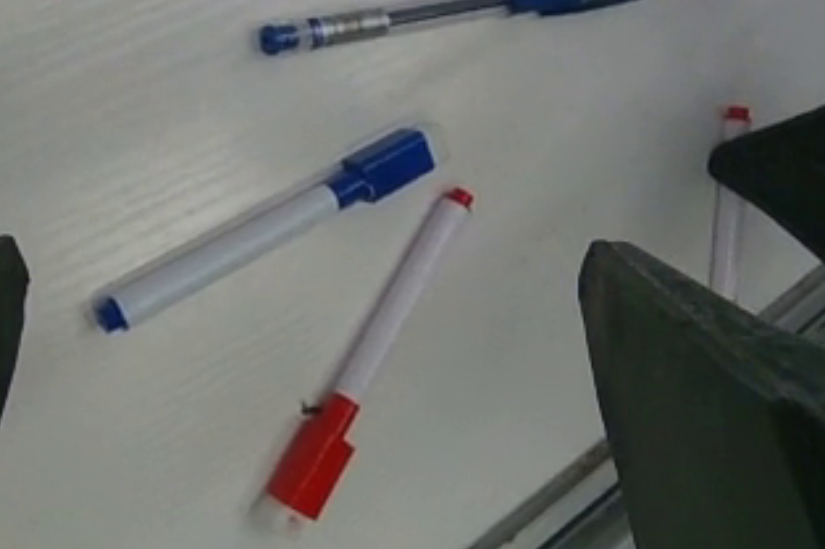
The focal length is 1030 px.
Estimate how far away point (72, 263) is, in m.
0.256
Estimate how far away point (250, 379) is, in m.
0.284
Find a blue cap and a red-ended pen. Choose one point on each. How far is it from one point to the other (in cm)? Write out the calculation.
Blue cap: at (390, 164), depth ≈ 29.2 cm
Red-ended pen: at (319, 453), depth ≈ 28.5 cm
Difference across the image ≈ 8.2 cm
Depth difference = 29.2 − 28.5 = 0.7 cm
Straight-line distance = √(difference across the image² + depth difference²) = √(8.2² + 0.7²) = 8.2 cm
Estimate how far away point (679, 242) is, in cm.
37.1
